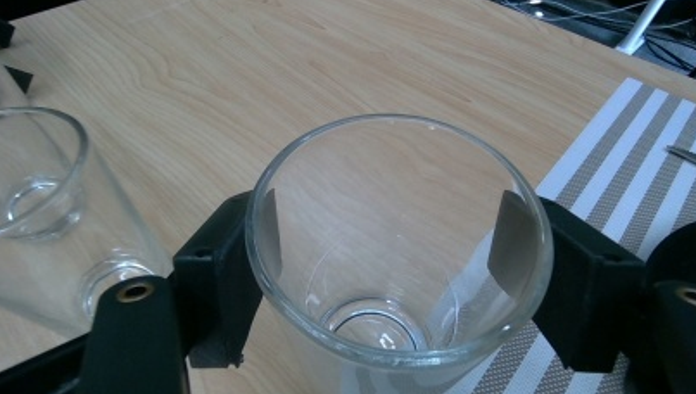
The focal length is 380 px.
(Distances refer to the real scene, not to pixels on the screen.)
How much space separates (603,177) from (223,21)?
1.286ft

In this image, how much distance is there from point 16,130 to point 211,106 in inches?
6.95

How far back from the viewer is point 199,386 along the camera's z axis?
0.180 meters

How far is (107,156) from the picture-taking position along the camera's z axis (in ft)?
0.905

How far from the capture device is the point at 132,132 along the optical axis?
0.959 ft

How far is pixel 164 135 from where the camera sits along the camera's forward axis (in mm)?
290

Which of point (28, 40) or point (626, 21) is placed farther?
point (626, 21)

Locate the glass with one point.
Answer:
(398, 251)

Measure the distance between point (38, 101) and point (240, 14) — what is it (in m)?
0.214

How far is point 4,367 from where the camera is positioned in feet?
0.602

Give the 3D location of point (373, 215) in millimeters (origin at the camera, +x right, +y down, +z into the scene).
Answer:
(9, 6, 134)

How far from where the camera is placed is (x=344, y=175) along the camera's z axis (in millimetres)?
111

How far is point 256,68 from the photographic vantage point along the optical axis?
35.2cm

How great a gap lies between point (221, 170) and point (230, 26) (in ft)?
0.695

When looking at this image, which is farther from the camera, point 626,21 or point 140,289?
point 626,21

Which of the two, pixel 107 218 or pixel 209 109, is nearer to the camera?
pixel 107 218

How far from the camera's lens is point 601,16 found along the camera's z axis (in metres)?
1.610

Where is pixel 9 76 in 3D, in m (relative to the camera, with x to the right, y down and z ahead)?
(-0.261, -0.092, 0.288)
